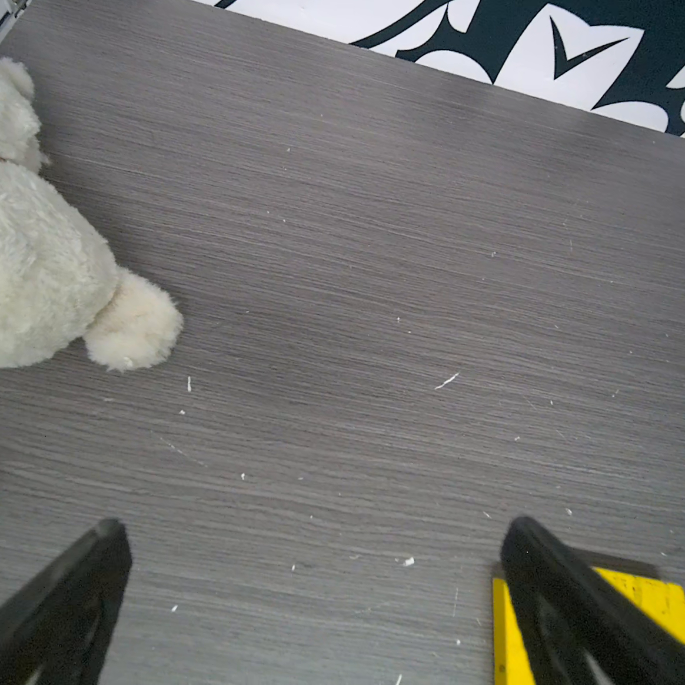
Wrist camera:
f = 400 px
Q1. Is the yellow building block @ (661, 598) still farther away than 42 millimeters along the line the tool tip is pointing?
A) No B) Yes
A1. B)

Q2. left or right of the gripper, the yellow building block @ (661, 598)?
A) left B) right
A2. B)

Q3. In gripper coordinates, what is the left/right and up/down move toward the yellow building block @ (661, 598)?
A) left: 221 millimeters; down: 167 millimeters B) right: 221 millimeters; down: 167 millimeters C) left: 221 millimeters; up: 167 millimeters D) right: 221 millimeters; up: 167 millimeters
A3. B)

